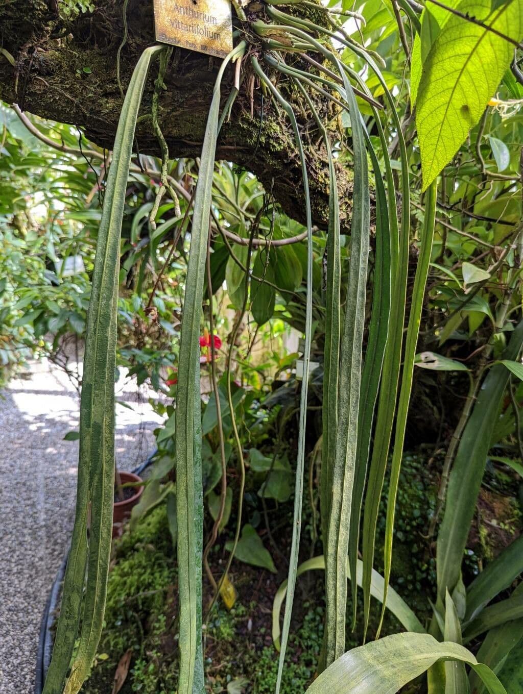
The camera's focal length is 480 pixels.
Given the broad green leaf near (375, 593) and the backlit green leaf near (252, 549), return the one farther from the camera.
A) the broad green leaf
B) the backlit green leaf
B)

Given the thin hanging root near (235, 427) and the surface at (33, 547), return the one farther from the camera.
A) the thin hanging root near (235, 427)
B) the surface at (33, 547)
B)

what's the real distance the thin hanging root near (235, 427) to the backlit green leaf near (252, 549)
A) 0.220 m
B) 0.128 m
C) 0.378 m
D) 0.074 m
C)

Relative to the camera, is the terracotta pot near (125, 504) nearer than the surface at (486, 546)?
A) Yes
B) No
B)

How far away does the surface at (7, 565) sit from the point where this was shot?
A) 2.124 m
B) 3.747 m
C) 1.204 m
C)

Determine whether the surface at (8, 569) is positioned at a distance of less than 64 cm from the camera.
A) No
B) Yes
A)

